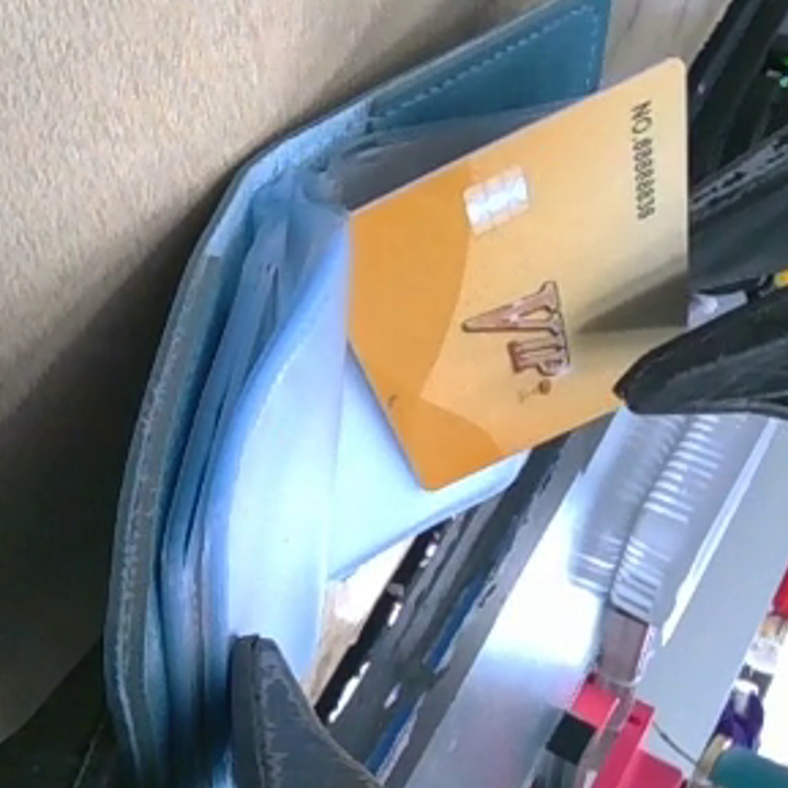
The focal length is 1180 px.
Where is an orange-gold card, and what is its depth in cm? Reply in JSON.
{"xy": [519, 252], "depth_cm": 17.2}
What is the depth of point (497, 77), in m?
0.18
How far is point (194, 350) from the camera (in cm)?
13.3
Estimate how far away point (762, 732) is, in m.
2.71
